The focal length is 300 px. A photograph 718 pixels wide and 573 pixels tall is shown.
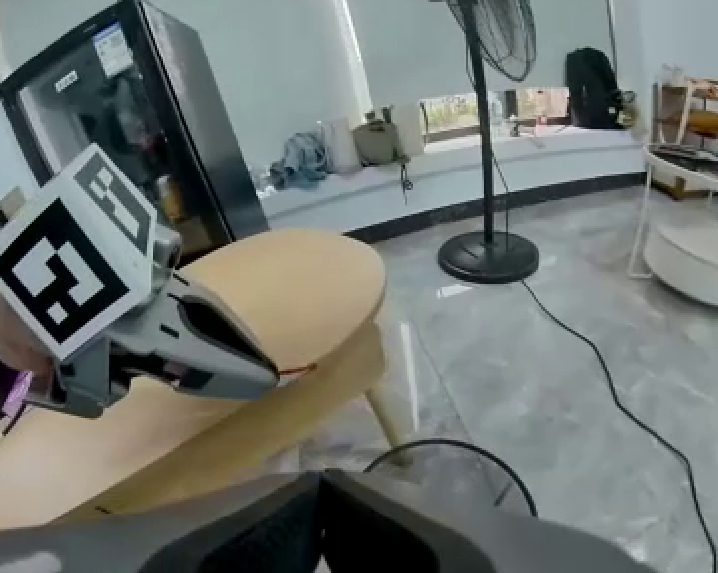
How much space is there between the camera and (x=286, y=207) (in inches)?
54.98

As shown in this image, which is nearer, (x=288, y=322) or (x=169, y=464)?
(x=169, y=464)

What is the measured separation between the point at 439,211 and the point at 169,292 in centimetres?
153.1

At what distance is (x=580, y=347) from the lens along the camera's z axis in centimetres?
75.4

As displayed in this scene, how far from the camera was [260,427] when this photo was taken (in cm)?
28.9

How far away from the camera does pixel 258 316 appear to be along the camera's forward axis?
0.374 metres

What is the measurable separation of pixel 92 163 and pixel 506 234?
142.8 centimetres

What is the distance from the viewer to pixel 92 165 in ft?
0.375

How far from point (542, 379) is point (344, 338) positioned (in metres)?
0.656

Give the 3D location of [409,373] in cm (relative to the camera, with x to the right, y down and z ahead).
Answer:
(14.4, 24.1, 81.4)

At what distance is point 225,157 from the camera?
77.4 cm

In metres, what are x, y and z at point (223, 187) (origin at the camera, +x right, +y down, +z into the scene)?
(-0.340, -0.262, 0.713)

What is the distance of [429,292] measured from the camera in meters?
1.121

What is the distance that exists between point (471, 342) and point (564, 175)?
53.79 inches

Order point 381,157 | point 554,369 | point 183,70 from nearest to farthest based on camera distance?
point 183,70
point 554,369
point 381,157

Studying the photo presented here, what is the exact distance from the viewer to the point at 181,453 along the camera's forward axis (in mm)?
225

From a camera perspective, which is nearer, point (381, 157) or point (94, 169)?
point (94, 169)
